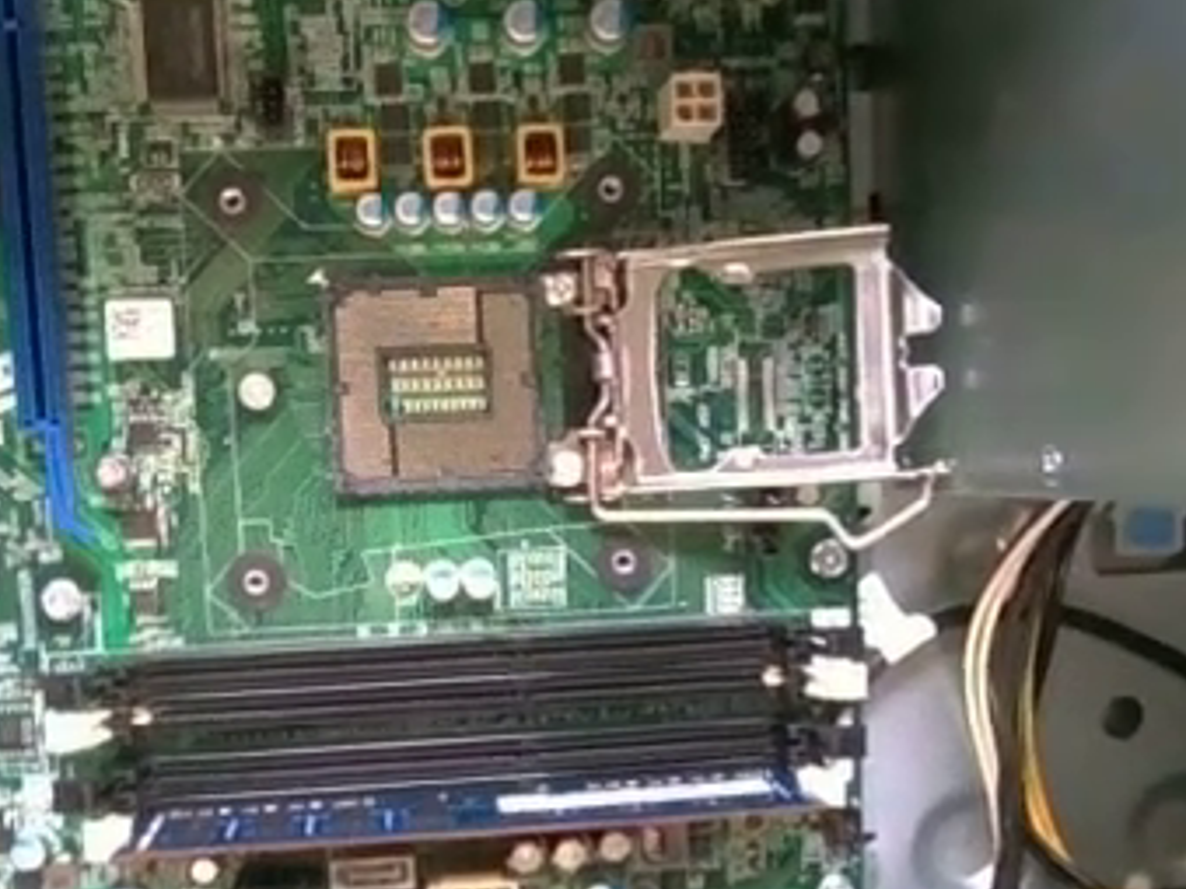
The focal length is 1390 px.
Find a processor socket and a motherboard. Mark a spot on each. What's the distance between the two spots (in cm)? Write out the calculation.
Processor socket: pixel (425, 376), depth ≈ 27.8 cm
Motherboard: pixel (246, 190), depth ≈ 27.2 cm
Gap across the image ≈ 5.0 cm
Depth gap = 27.8 - 27.2 = 0.6 cm
Distance = √(gap across the image² + depth gap²) = √(5.0² + 0.6²) = 5.0 cm
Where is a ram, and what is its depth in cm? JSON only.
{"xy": [460, 813], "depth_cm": 27.1}
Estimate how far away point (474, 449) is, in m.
0.280
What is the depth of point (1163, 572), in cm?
30.8
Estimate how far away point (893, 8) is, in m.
0.280
